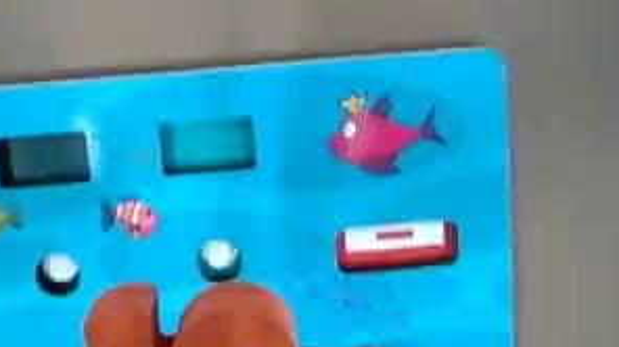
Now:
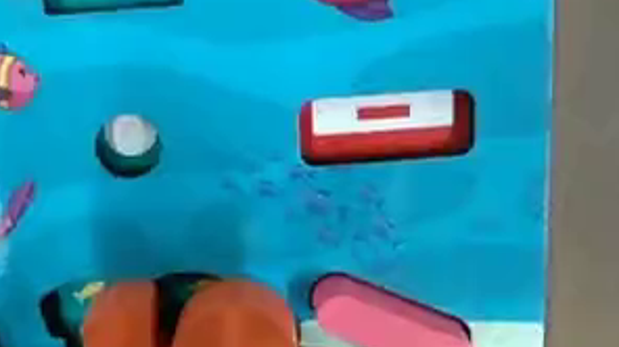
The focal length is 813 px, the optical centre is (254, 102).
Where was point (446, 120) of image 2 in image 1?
[439, 240]
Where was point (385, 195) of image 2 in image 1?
[397, 292]
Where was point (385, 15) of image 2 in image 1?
[394, 172]
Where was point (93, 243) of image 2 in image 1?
hidden
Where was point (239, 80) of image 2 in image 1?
[294, 216]
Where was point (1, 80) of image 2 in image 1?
[133, 218]
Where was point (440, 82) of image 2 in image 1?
[433, 215]
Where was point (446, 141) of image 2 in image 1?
[439, 254]
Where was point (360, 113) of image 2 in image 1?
[378, 236]
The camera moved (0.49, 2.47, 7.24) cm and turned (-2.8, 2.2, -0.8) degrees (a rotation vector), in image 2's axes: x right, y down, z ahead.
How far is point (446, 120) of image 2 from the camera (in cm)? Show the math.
Match in image 1: (439, 240)
Lens distortion: small
Corrected for the turn = (439, 240) rotated by (2.8, -2.2, 0.8) degrees = (404, 201)
Shift in y = 201 − 120 = 81 px
Pixels from centre = 201 − 102 = 99 px
Depth = (focal length × move down − pixels from centre × move ahead) / shift = (813 × 2.47 − 99 × 7.24) / 81 = (2008.11 − 716.76) / 81 = 1291.35 / 81 = 15.9 cm
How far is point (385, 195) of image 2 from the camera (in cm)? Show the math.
Match in image 1: (397, 292)
Lens distortion: small
Corrected for the turn = (397, 292) rotated by (2.8, -2.2, 0.8) degrees = (361, 251)
Shift in y = 251 − 195 = 56 px
Pixels from centre = 251 − 102 = 149 px
Depth = (focal length × move down − pixels from centre × move ahead) / shift = (813 × 2.47 − 149 × 7.24) / 56 = (2008.11 − 1078.76) / 56 = 929.35 / 56 = 16.6 cm
